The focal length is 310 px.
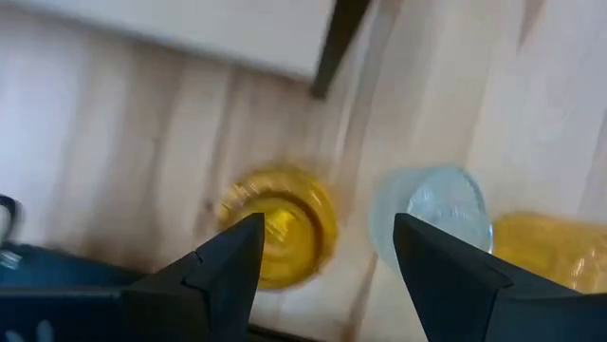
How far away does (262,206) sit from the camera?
0.186 metres

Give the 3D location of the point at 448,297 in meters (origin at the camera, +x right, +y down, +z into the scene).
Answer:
(0.035, 0.030, 0.074)

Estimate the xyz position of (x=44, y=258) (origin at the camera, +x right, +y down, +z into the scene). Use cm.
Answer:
(-16.6, 5.4, 19.3)

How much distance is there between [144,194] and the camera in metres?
0.213

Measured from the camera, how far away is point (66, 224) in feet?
0.694

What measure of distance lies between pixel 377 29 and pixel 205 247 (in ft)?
0.656

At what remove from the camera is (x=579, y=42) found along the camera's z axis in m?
0.220

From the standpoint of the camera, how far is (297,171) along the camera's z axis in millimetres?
214

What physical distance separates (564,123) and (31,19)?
38.2 centimetres

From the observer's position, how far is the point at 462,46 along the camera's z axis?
0.218m

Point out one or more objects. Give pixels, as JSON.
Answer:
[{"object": "unsorted yellow vase", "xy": [284, 228]}, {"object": "clear vase", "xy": [438, 214]}]

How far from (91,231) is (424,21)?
277 mm

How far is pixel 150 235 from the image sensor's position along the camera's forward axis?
0.213 metres

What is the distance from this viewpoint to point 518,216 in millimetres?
219

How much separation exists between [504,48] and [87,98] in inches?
11.68
